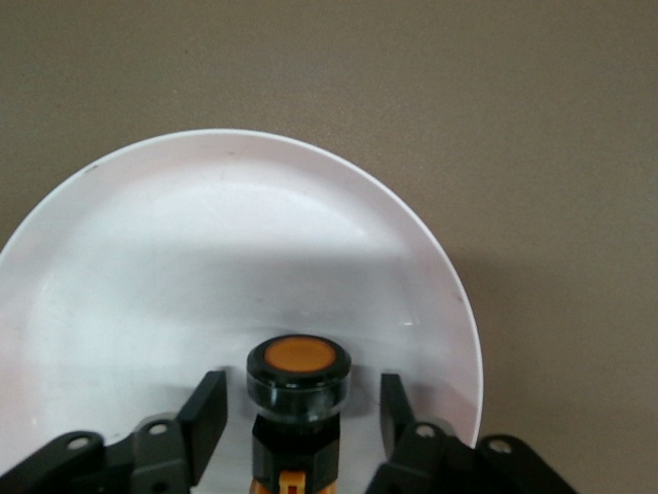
[request] Estimate depth: the white plate at x=207, y=237. Tell me briefly.
[reply] About 15cm from the camera.
[request] The orange switch at x=299, y=376 — depth? Tell me briefly.
[reply] 12cm, roughly.
[request] Check whether the distance from the camera to the point at x=123, y=342 is below 7cm. Write 1 for yes and 0 for no.
[reply] 0
[request] Give me the direct distance from the white plate at x=207, y=237 to the point at x=121, y=453. Tell me briefly.
[reply] Around 8cm.
[request] How far is the point at x=569, y=49 away from the orange switch at x=299, y=376? Tell me briefly.
[reply] That's roughly 16cm.
